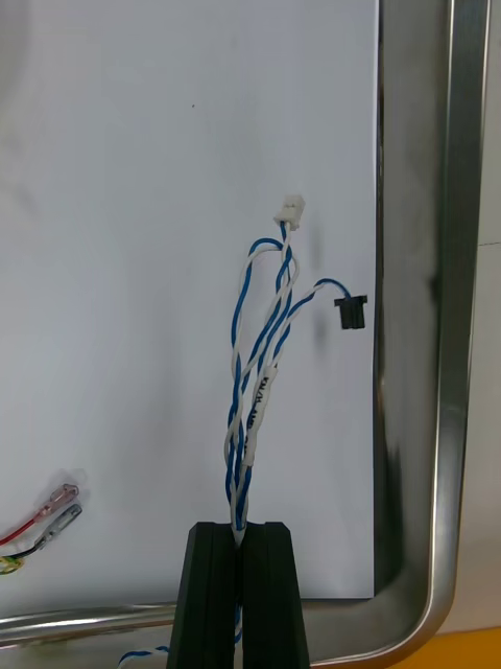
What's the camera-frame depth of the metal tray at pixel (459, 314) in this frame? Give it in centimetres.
Around 12.8 cm
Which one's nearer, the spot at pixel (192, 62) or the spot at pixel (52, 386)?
The spot at pixel (192, 62)
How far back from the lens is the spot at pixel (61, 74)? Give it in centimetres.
Around 12.9 cm
